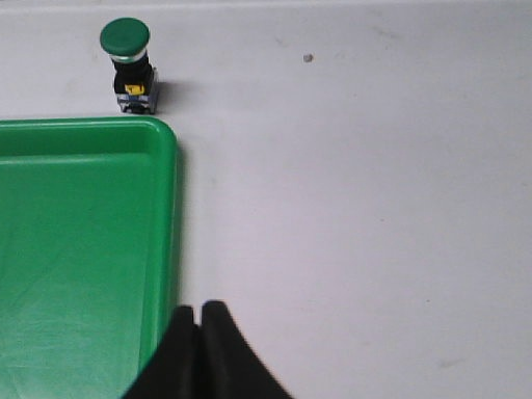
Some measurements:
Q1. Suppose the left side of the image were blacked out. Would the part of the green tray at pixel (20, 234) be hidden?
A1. Yes.

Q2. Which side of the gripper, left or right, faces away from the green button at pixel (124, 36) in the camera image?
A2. Right.

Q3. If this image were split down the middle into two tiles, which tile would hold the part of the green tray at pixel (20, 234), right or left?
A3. Left.

